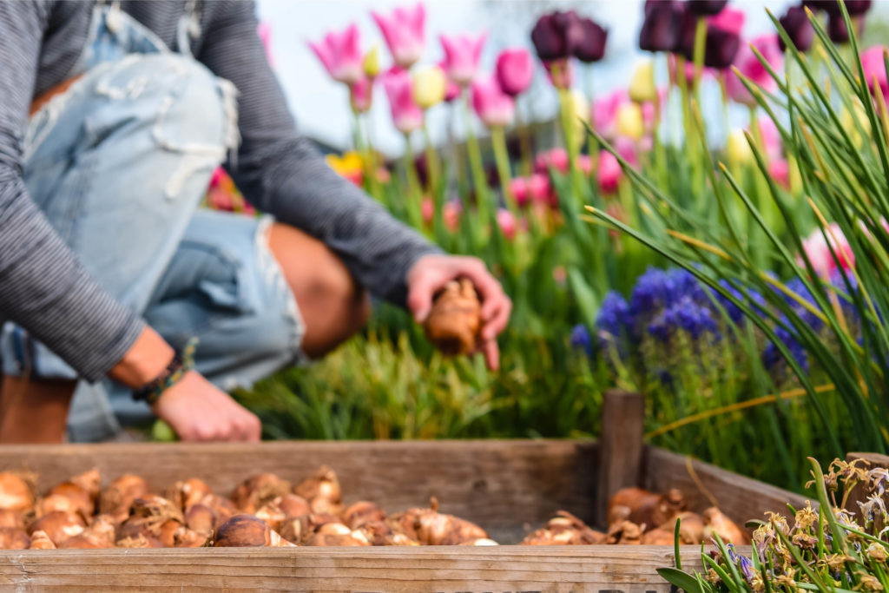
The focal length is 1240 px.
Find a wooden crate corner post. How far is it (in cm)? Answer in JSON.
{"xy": [619, 446], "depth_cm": 110.9}
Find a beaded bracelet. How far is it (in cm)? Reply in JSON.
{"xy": [168, 374], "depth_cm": 110.3}
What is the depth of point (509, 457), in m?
1.132
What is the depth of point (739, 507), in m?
0.993
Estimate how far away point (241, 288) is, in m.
1.380
